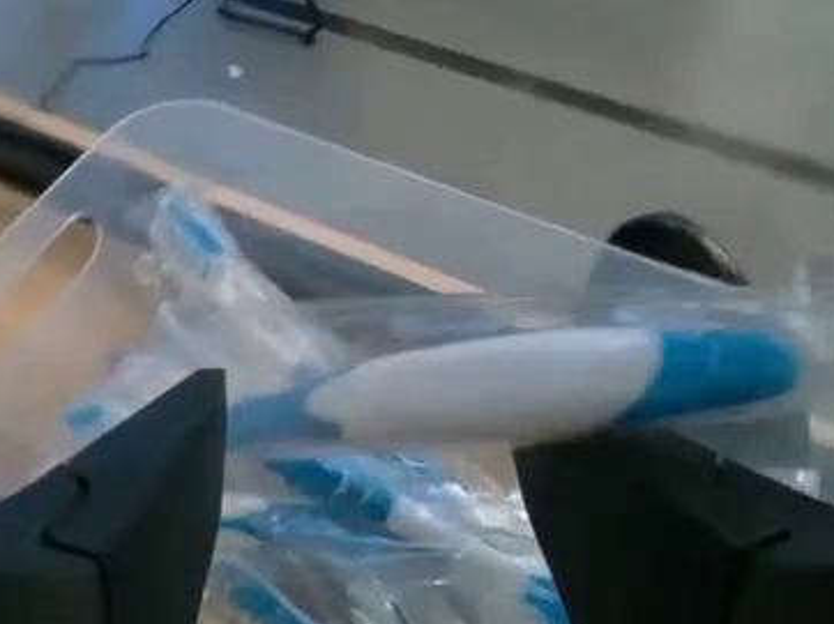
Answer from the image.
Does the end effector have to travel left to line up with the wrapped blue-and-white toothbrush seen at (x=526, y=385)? no
